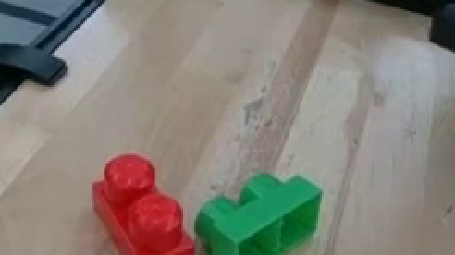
(1) Tell me the actual length of the green brick located at column 250, row 230. Use inches. Digits only.
Solution: 3
(2) Before I pick it up, is the green brick located at column 250, row 230 wider than 3 in? Return a boolean.
Solution: False
(3) distance camera the green brick located at column 250, row 230
Use inches. Digits only.
Solution: 12
